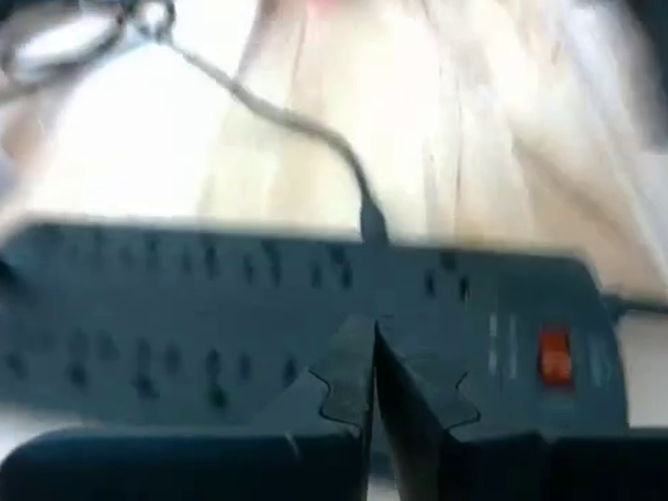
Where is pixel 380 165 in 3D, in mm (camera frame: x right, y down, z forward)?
(27, -50, 268)

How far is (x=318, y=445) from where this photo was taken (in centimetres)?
3.5

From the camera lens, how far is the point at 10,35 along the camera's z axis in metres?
0.460

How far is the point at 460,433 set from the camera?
2.21 inches

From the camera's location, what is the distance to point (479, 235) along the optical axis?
0.226 meters

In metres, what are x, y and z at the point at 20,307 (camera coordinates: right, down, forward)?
(-0.146, 0.027, 0.207)

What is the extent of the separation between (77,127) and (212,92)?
0.106 meters

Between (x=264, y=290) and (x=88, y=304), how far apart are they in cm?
8.1

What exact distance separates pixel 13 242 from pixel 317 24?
0.288 meters

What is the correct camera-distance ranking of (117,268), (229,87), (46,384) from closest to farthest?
(46,384)
(117,268)
(229,87)

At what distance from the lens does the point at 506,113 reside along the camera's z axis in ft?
0.924

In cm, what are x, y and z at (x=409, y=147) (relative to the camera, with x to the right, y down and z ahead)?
(4.6, -6.2, 27.4)

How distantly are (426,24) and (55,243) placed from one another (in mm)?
310

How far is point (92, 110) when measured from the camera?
352mm

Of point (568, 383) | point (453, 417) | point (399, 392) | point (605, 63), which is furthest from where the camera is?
point (605, 63)

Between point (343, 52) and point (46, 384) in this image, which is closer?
point (46, 384)

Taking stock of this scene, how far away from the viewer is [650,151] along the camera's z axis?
0.246 m

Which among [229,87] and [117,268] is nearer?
[117,268]

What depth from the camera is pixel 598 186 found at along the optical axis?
235 mm

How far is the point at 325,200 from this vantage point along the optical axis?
0.257 meters

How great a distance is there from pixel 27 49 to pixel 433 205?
43.6 centimetres

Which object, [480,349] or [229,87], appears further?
[229,87]

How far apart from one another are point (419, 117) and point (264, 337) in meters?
0.182
